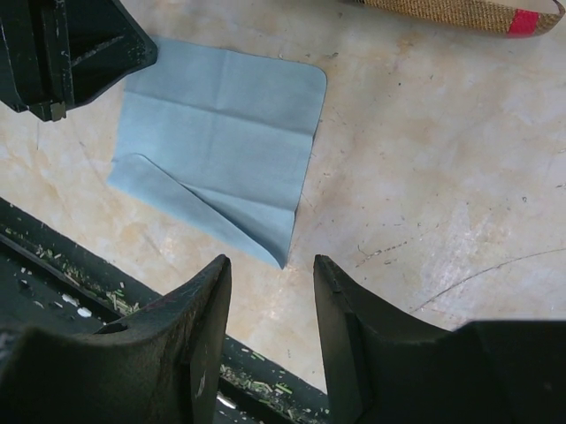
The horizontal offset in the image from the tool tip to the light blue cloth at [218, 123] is 3.7 cm to the left.
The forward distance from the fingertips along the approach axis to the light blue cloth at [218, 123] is 10.6 cm.
